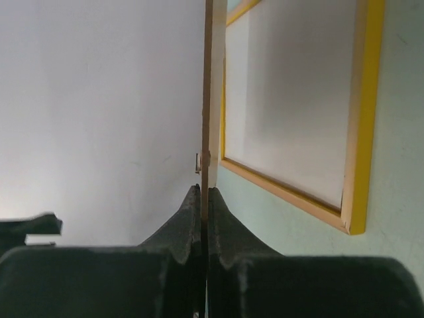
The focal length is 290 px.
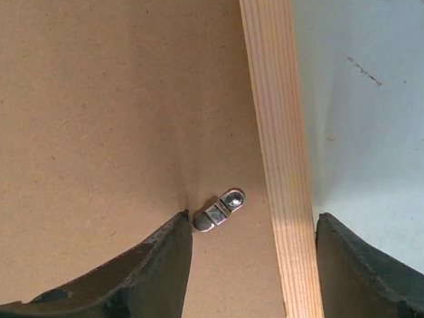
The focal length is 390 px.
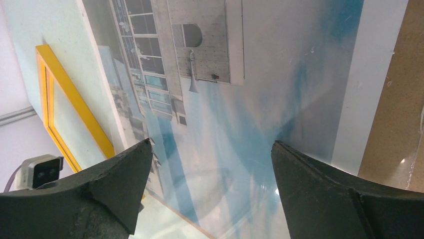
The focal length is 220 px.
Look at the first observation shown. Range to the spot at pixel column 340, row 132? The spot at pixel column 340, row 132 lies at roughly 338 mm from the camera.
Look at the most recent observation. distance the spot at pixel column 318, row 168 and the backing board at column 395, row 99 The real-world distance between the spot at pixel column 318, row 168 and the backing board at column 395, row 99 is approximately 48 mm.
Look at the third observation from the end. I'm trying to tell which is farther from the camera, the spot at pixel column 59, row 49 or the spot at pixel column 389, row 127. Measured from the camera, the farther of the spot at pixel column 59, row 49 and the spot at pixel column 389, row 127 is the spot at pixel column 59, row 49.
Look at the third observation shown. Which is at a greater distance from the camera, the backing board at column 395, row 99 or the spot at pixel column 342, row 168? Seen from the camera, of the backing board at column 395, row 99 and the spot at pixel column 342, row 168 the further one is the spot at pixel column 342, row 168.
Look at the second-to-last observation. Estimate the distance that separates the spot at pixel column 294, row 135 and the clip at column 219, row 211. The distance of the spot at pixel column 294, row 135 from the clip at column 219, row 211 is about 42 mm.
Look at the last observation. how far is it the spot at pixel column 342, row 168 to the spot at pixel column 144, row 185 Going straight from the spot at pixel column 342, row 168 to the spot at pixel column 144, row 185 covers 119 mm.
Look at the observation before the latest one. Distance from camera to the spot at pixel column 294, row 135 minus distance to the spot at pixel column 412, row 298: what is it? The front-to-back separation from the spot at pixel column 412, row 298 back to the spot at pixel column 294, row 135 is 63 mm.
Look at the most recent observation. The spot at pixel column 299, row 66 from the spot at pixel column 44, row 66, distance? The spot at pixel column 44, row 66 lies at a distance from the spot at pixel column 299, row 66 of about 494 mm.
